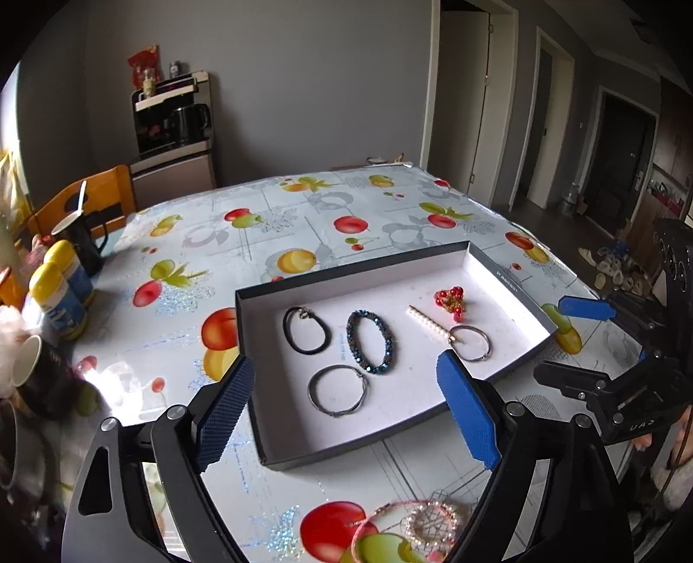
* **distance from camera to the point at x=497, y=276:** 287 millimeters.
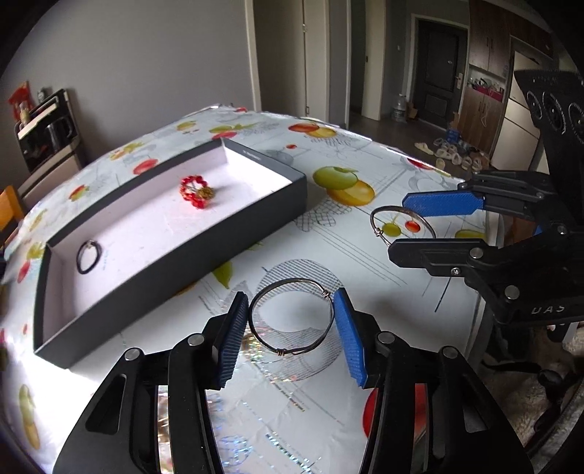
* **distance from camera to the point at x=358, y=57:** 2192 millimeters.
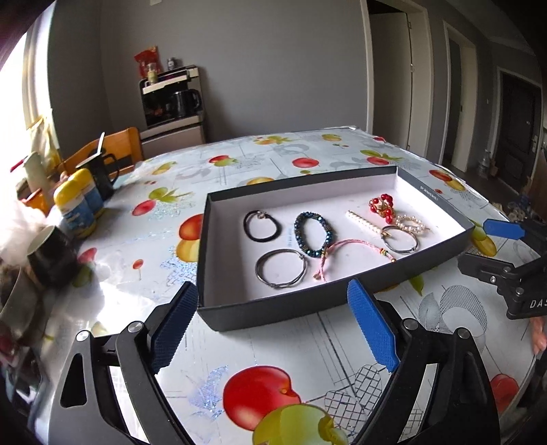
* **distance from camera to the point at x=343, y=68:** 1193 millimeters.
